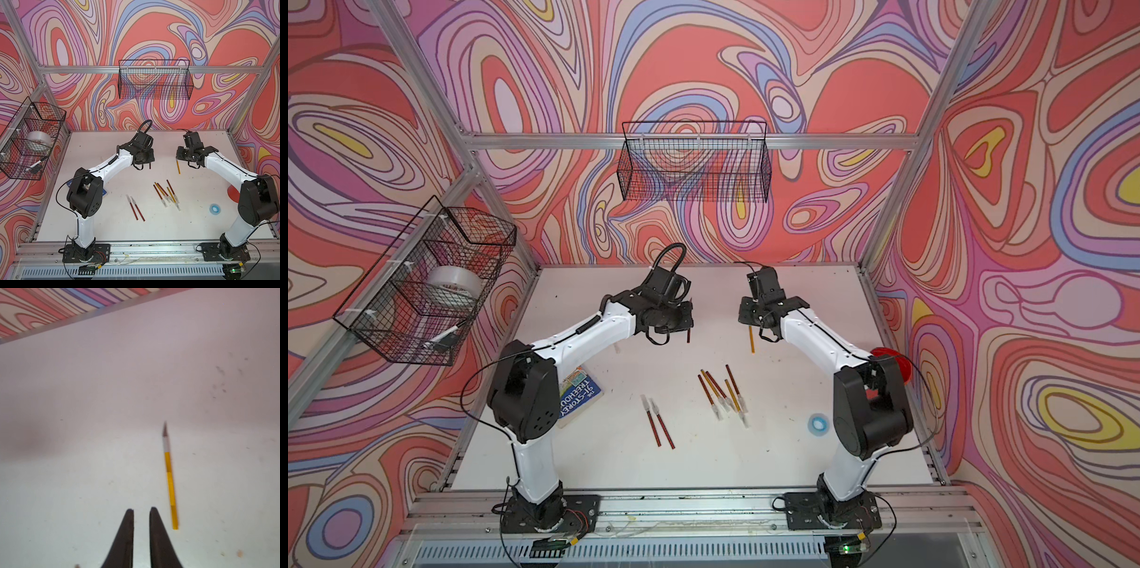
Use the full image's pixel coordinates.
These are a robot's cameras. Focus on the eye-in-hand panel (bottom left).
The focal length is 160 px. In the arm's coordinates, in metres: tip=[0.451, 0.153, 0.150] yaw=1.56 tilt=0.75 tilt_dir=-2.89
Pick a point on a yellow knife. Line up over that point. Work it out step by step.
Yellow knife: at (170, 479)
Going straight down, the gripper lands at: (165, 491)
Error right in the image ≈ 0.007 m
Error up in the image ≈ 0.015 m
Image right, in the arm's axes = (cos(yaw), sin(yaw)) = (cos(1.56), sin(1.56)) = (0.011, 1.000)
Image up, in the arm's axes = (-sin(yaw), cos(yaw)) = (-1.000, 0.011)
Move = error right × image right + error up × image up = 0.007 × (0.011, 1.000) + 0.015 × (-1.000, 0.011) = (-0.015, 0.007) m
New position = tip + move = (0.451, 0.153) + (-0.015, 0.007) = (0.436, 0.160) m
Length of the move = √((-0.015)² + 0.007²) = 0.017 m
Lined up already (within 0.02 m)? 0.017 < 0.02, so yes
